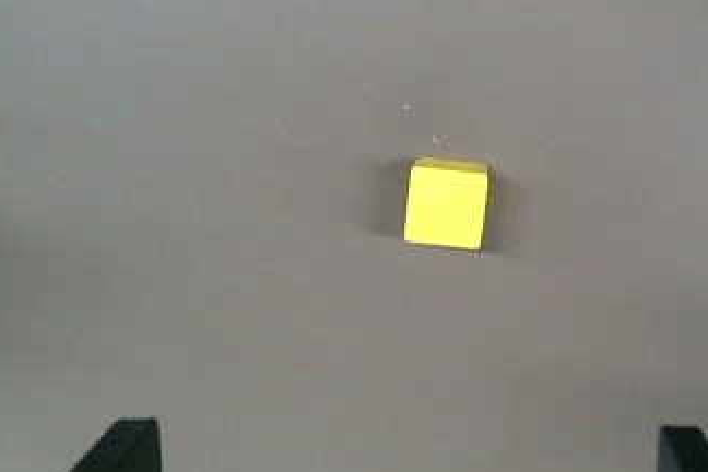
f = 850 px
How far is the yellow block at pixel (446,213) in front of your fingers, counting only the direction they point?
15 inches
